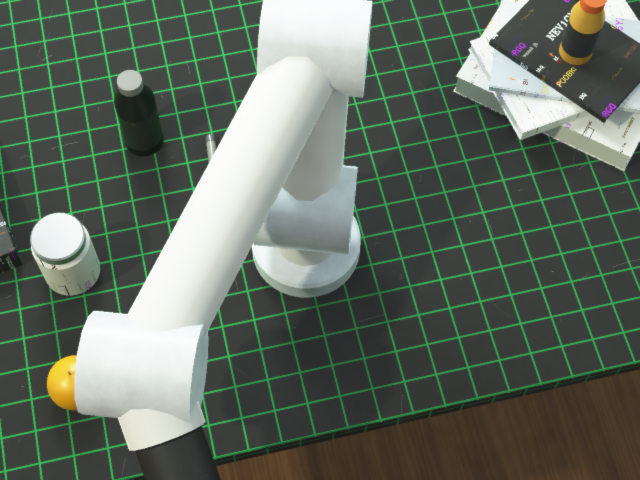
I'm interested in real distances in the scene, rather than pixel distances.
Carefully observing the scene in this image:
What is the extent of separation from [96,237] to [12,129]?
20.2cm

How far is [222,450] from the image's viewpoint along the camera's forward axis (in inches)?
51.22

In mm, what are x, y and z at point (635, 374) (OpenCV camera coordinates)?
(616, 263, 2215)

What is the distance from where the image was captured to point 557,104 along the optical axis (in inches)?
57.11

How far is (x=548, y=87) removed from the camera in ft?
4.761

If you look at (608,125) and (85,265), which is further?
(608,125)

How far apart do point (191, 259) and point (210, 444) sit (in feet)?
0.973

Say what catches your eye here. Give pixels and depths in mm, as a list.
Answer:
- bottle (582, 31): 1393 mm

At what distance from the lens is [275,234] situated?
4.201 ft

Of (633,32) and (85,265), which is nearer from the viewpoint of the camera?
(85,265)

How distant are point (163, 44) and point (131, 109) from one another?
20.4 cm

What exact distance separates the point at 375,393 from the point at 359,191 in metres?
0.272

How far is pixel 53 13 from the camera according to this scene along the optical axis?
5.176ft

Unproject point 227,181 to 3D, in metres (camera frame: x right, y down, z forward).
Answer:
(-0.091, -0.058, 1.121)

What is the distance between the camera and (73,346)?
135.7 cm

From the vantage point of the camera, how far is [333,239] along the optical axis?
127.6 centimetres

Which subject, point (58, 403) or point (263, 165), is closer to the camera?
point (263, 165)

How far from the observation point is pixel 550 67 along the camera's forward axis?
4.764ft
